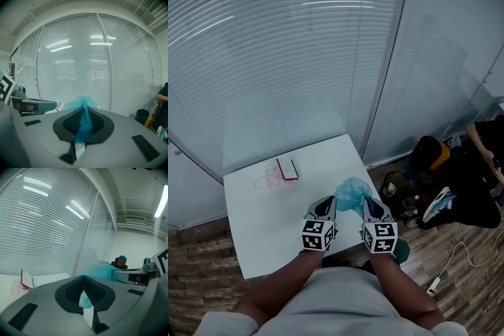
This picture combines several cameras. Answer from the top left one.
Tell me how far into the scene pixel (106, 56) sits, measured from the camera. Answer: 515 millimeters
Tell me how far into the scene pixel (70, 45) sits, measured from the camera. Answer: 517 millimeters
Tell me how far into the scene pixel (124, 114) sits, measured from the camera. Answer: 613 millimeters
Tell me how far into the scene pixel (100, 101) sits, measured from the camera. Answer: 601 millimeters
Tell me how far into the scene pixel (104, 55) sits, measured from the camera. Answer: 514 millimeters
Tell me how far into the scene pixel (113, 57) sits, measured from the camera. Answer: 503 millimeters
Checking: how far is pixel (99, 75) from my camera right now? Answer: 558 millimeters
How far apart are pixel (104, 55) and pixel (100, 101) in real space, point to point? Answer: 582 millimeters
